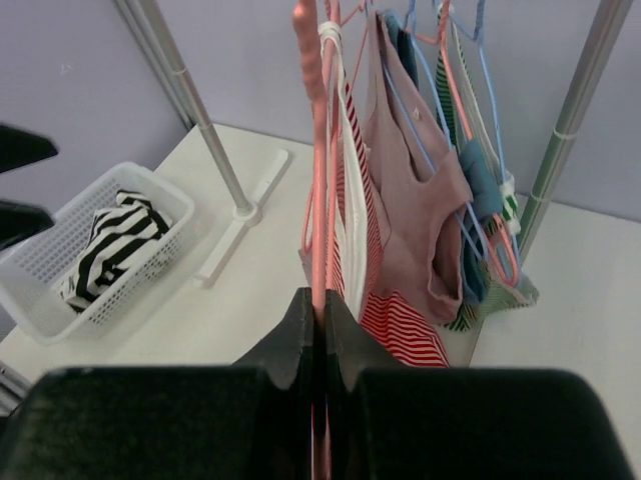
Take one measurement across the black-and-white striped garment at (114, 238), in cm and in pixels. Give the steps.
True span: about 26.6 cm
Edges: (57, 290), (151, 205)
Span in pixels = sqrt((151 - 57)^2 + (290 - 205)^2) = 127 px
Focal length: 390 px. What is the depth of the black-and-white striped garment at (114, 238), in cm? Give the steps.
Distance from the camera = focal length * true span / span in pixels = 390 * 26.6 / 127 = 81.7 cm
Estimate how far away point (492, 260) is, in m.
0.372
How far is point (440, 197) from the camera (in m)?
0.391
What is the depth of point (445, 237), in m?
0.442
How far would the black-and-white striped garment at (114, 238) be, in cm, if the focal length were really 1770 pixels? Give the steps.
Distance from the camera = focal length * true span / span in pixels = 1770 * 26.6 / 127 = 370.7 cm
